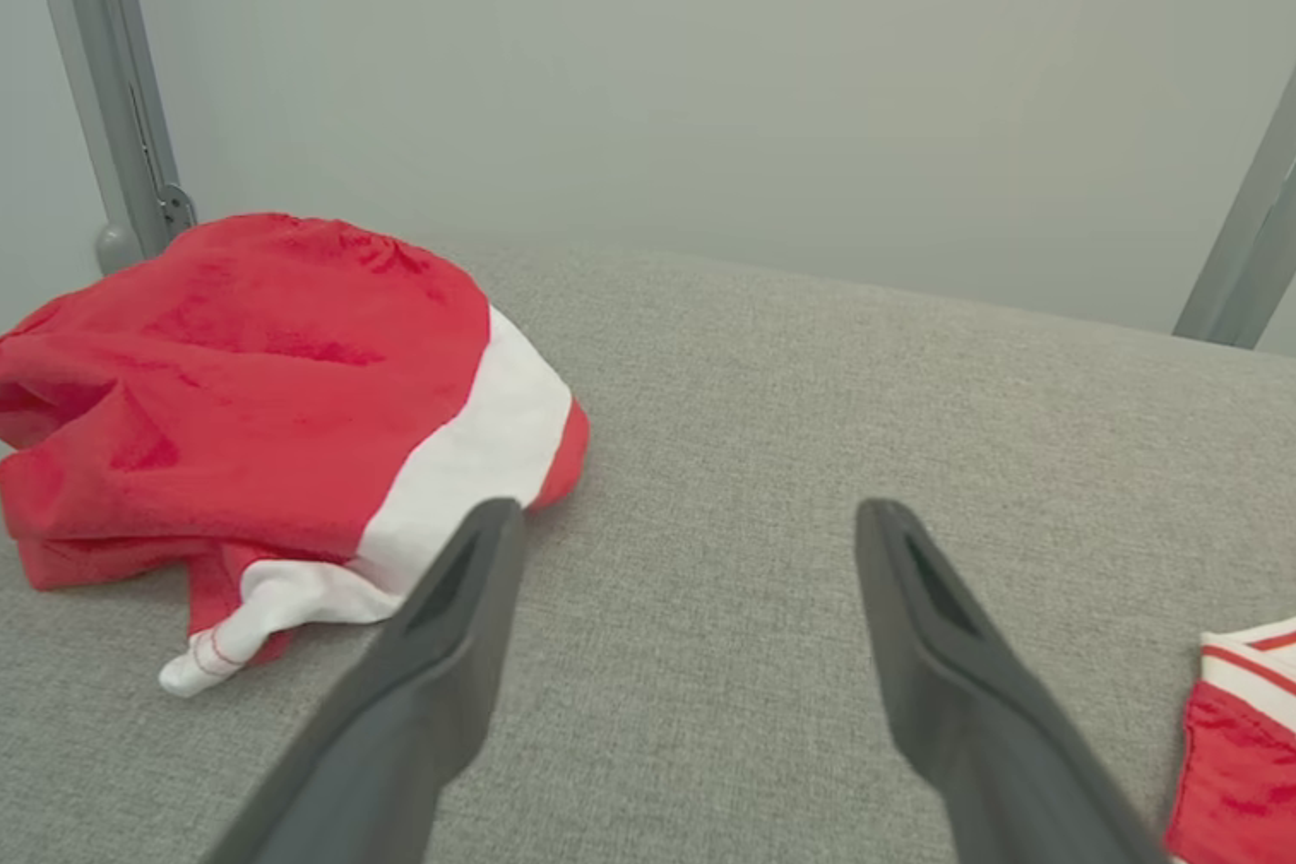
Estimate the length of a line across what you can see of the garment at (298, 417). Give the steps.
True span ~ 17.7 cm
Endpoints: (23, 558), (498, 315)
Apparent span = sqrt((498 - 23)**2 + (558 - 315)**2) = 534 px
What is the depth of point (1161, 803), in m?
0.20
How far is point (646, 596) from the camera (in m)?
0.24
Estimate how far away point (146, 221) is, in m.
0.77
